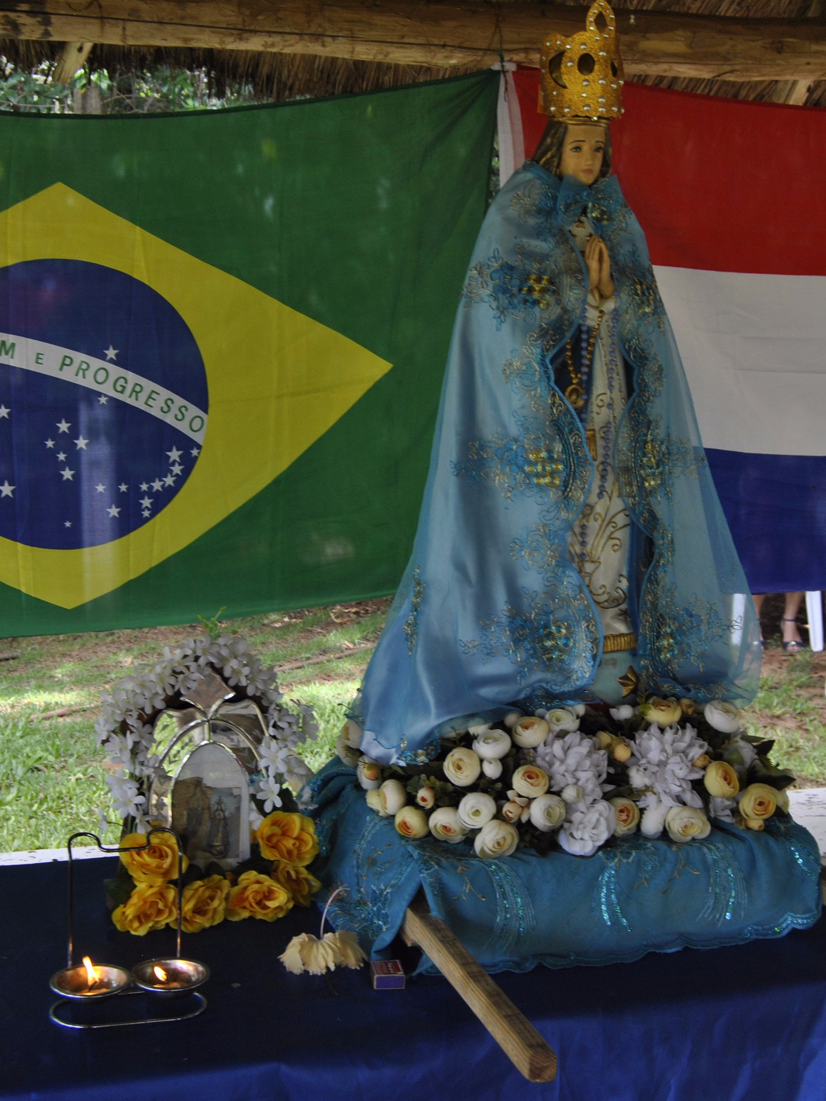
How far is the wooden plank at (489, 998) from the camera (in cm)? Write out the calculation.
Opposite edges: (406, 910), (550, 1081)
True size ≈ 33.4 cm
Apparent size = √((550 − 406)² + (1081 − 910)²) = 224 px
Focal length ≈ 1200 px
Distance = focal length × true size / apparent size = 1200 × 33.4 / 224 = 178.9 cm
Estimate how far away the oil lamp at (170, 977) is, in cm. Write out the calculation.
Opposite edges: (150, 832), (150, 1024)
True size ≈ 31.9 cm
Apparent size = 1024 − 832 = 192 px
Distance = focal length × true size / apparent size = 1200 × 31.9 / 192 = 199.4 cm
